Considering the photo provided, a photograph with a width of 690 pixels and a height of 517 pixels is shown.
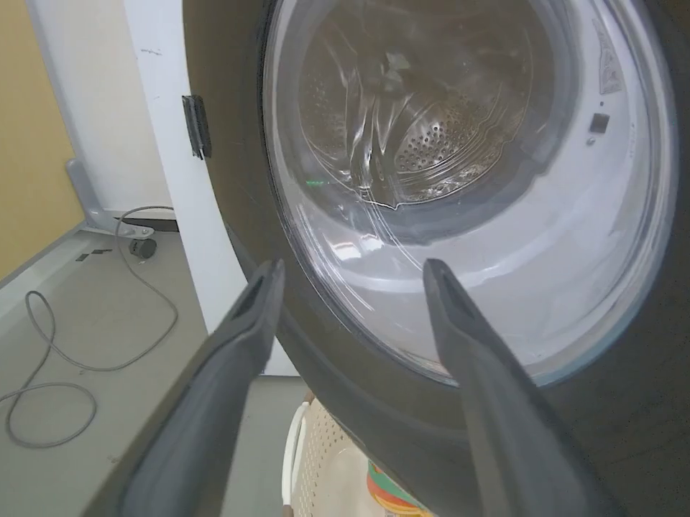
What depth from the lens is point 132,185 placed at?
3.350ft

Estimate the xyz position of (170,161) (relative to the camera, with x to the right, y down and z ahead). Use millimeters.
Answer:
(-204, -114, 414)

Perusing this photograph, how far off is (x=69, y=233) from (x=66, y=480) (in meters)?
0.67

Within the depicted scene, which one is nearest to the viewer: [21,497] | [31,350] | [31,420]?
[21,497]

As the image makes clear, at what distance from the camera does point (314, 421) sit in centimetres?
47.6

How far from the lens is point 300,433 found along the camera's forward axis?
43.2cm

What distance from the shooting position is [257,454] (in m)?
0.56

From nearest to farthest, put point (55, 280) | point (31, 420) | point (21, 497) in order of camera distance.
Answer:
point (21, 497) → point (31, 420) → point (55, 280)

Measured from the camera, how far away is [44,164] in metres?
0.86

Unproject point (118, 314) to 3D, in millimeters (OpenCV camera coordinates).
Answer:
(-516, 127, 816)

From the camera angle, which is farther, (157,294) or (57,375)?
(157,294)

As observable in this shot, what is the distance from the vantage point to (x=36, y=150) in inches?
32.63

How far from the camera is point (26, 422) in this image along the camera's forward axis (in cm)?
60.0

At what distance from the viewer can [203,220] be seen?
0.46m

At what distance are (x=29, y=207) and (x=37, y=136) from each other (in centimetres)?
16.9

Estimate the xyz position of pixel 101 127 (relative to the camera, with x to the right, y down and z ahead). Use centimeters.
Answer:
(-64.0, -34.5, 92.3)

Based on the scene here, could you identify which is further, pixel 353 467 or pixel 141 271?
pixel 141 271

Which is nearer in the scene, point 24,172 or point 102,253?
point 24,172

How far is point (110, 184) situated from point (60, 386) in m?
0.59

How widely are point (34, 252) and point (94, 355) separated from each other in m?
0.35

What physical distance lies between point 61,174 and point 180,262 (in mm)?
367

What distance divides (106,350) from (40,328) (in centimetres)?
18.8

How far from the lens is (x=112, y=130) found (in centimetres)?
92.6
